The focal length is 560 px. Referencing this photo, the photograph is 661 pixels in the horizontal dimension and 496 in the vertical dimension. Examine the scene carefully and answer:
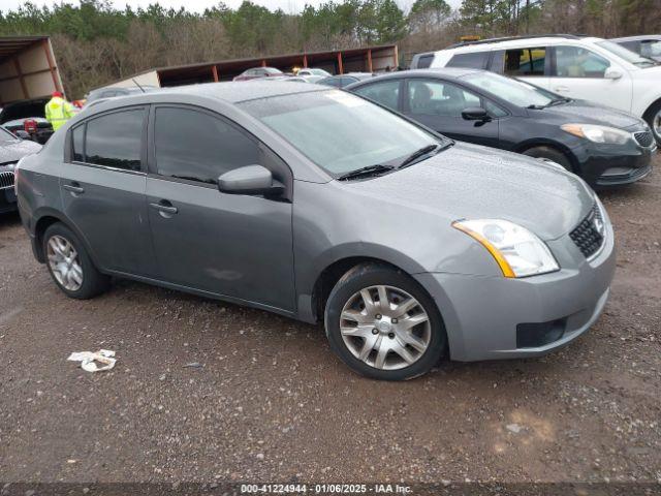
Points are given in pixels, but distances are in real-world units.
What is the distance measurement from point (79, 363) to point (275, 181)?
1.80 meters

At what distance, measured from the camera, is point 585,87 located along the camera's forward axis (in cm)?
824

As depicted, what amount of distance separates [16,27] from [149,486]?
51.8 m

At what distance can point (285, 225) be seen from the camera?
311cm

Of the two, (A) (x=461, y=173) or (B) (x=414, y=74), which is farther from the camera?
(B) (x=414, y=74)

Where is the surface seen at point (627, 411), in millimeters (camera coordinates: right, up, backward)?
(1422, -784, -2660)

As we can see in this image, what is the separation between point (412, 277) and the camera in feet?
9.06

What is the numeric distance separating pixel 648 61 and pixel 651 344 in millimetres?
6836

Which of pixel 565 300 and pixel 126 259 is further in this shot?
pixel 126 259

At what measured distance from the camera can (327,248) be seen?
2.97 m

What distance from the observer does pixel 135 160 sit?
12.5 feet

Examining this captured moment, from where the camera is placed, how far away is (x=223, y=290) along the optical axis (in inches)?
139

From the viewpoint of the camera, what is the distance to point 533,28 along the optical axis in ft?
147

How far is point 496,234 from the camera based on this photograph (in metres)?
2.68

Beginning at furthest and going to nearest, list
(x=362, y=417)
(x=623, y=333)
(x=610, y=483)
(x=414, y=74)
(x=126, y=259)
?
1. (x=414, y=74)
2. (x=126, y=259)
3. (x=623, y=333)
4. (x=362, y=417)
5. (x=610, y=483)

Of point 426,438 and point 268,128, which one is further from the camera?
point 268,128

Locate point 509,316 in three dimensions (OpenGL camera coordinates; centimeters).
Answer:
(85, -33, -264)

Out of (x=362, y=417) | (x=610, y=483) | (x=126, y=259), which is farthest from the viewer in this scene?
(x=126, y=259)

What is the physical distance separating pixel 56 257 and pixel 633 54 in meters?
8.59

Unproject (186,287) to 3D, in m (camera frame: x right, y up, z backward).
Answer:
(-0.97, -0.27, -3.74)

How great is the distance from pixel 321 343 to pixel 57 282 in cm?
252

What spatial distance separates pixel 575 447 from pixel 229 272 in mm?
2096

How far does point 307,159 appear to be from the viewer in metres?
3.16
